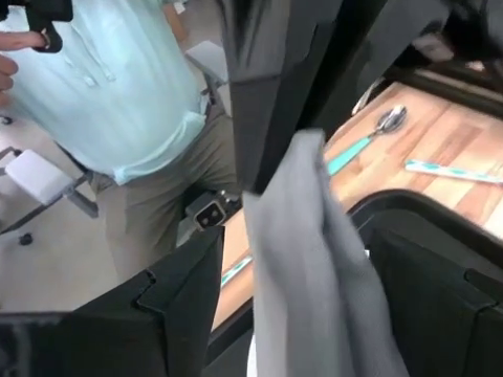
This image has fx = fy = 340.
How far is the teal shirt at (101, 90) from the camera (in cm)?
75.1
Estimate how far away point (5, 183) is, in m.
2.115
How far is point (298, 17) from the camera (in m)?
0.086
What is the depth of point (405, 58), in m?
0.169
